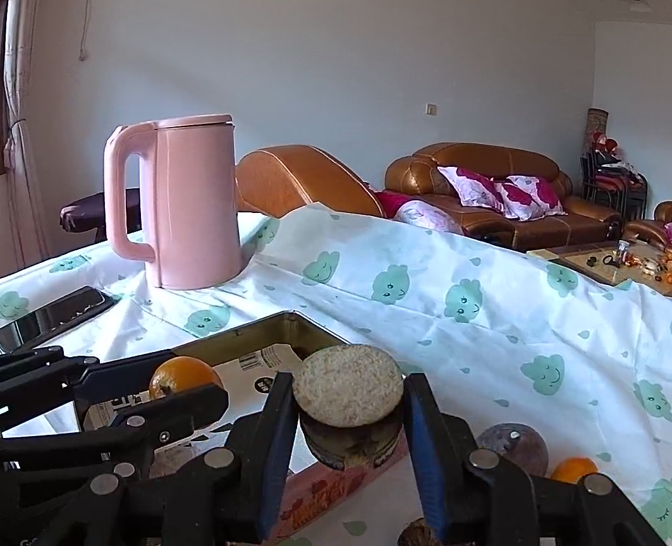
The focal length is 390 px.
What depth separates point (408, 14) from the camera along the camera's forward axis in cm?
246.6

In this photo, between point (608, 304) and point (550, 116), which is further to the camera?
point (550, 116)

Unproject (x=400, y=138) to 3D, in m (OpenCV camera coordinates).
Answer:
(0.484, -1.028, 2.804)

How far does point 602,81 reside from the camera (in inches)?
134.42

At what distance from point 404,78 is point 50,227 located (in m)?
2.645

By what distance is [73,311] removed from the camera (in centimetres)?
38.2

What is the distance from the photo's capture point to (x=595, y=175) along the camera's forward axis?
3354 mm

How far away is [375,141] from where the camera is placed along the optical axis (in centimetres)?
272.7

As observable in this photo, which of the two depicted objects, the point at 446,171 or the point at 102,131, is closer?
the point at 102,131

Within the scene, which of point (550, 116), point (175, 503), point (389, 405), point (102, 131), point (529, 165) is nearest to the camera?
point (175, 503)

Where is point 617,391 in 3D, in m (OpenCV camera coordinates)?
(0.257, 0.107, 0.275)

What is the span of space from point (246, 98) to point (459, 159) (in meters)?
1.603

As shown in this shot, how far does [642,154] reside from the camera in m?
3.145

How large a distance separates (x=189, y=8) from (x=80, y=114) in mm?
918

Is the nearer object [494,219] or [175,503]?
[175,503]

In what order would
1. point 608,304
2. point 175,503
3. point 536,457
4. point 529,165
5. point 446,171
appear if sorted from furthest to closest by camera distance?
1. point 529,165
2. point 446,171
3. point 608,304
4. point 536,457
5. point 175,503

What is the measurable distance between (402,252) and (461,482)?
1.427ft

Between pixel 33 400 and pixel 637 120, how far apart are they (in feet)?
16.164

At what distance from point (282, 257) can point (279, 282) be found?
0.071 meters

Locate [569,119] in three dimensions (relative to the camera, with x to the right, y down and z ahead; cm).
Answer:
(256.1, -173.1, 349.3)

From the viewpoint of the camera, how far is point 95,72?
69.30 inches

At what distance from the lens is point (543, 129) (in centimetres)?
337.6

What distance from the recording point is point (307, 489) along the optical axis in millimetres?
175
